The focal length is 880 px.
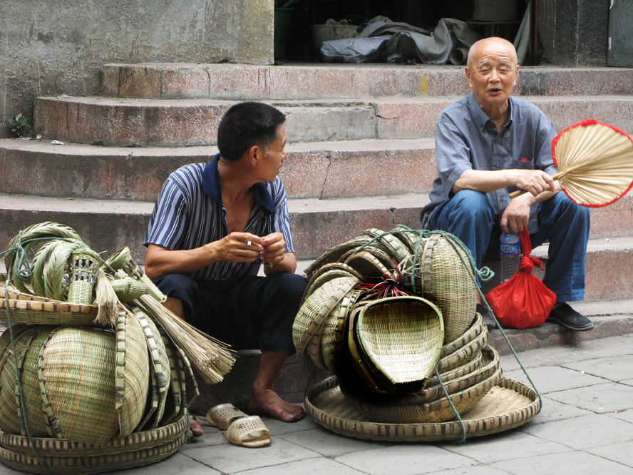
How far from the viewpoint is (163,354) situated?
305 centimetres

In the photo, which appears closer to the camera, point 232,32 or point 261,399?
point 261,399

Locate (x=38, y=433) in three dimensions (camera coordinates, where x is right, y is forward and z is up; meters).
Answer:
(-0.94, 2.98, -0.66)

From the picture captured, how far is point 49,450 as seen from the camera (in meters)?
2.91

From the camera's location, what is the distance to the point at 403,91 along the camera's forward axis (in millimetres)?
6277

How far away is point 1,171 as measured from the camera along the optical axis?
513 cm

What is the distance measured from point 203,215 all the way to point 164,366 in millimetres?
780

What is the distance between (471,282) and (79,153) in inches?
98.8

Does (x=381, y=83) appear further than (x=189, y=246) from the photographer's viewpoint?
Yes

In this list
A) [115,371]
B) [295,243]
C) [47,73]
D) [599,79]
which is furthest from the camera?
[599,79]

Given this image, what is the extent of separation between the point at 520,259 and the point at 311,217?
3.61ft

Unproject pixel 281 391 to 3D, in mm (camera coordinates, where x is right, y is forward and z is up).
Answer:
(-151, 3857, -672)

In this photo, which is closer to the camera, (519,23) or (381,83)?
(381,83)

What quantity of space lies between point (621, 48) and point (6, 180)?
16.9 feet

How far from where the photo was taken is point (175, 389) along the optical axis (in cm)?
316

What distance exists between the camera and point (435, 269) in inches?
133

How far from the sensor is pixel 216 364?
3271 mm

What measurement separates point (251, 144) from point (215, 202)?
28 centimetres

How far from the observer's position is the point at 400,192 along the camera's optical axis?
210 inches

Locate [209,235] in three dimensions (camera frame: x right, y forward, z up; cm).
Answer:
(-44, 364, 1)

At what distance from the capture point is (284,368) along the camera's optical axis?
384cm

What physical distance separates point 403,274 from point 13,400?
1490mm

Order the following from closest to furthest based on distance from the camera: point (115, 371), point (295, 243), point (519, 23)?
point (115, 371) < point (295, 243) < point (519, 23)
